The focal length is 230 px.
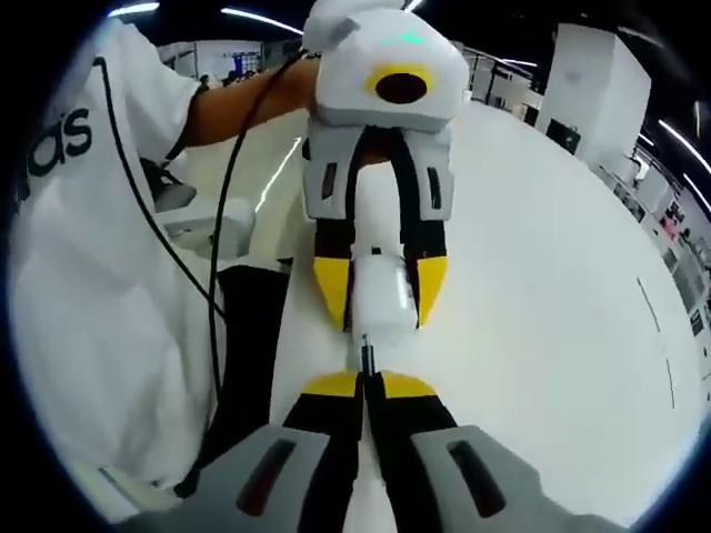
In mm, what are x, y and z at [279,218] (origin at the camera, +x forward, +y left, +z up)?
(1408, 574, 341)

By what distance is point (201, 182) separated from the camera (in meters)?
1.399

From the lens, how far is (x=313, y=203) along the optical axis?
0.131 meters

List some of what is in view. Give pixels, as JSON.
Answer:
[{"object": "cable", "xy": [366, 359]}]

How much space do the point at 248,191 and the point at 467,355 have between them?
6.140ft

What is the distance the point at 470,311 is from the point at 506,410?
8.4cm

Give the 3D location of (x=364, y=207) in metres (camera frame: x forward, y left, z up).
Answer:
(0.246, 0.004, 0.069)

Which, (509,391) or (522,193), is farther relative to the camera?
(522,193)

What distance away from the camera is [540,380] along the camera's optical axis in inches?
5.27

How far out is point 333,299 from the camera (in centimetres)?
14.3

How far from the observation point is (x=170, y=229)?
35.3 centimetres

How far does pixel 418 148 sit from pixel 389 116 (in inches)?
1.28

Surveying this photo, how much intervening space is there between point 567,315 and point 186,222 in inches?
23.49

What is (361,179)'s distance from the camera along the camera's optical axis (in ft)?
0.940

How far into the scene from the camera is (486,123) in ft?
2.301

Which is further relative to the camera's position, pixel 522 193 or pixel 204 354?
pixel 522 193

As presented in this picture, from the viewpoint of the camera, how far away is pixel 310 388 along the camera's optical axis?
0.292 feet
